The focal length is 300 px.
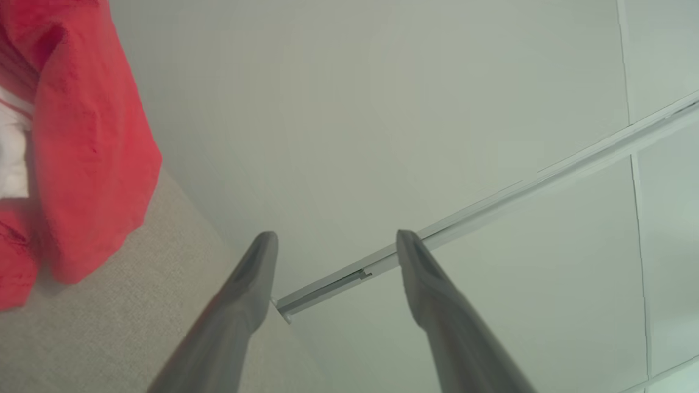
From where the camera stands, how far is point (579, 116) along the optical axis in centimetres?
69.9

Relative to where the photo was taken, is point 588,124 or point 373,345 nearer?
point 588,124

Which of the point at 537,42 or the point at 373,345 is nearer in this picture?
the point at 537,42

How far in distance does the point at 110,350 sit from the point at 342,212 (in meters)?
0.551

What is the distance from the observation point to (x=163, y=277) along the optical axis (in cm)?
26.2

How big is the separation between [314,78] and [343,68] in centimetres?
6.1

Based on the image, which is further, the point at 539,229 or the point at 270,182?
the point at 539,229

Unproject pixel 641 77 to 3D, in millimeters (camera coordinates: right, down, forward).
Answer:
(656, -268, 674)

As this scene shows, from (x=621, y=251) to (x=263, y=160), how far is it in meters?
1.018

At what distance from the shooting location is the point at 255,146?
63.2 cm

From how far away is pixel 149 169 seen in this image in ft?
0.852

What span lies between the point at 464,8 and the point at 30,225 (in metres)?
0.705

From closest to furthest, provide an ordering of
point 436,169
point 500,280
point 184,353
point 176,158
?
point 184,353
point 176,158
point 436,169
point 500,280

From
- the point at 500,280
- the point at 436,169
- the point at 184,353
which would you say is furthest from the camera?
the point at 500,280

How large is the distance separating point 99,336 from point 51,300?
0.036 meters

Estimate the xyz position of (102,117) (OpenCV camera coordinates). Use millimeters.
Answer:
(-150, -48, 177)

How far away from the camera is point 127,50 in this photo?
542mm

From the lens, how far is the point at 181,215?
1.164 ft

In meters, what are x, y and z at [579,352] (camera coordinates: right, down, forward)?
(0.770, 0.521, 0.955)

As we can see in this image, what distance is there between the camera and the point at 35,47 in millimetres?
143

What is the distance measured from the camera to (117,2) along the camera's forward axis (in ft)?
1.689

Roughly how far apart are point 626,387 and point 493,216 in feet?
3.310

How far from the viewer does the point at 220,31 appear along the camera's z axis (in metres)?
0.557
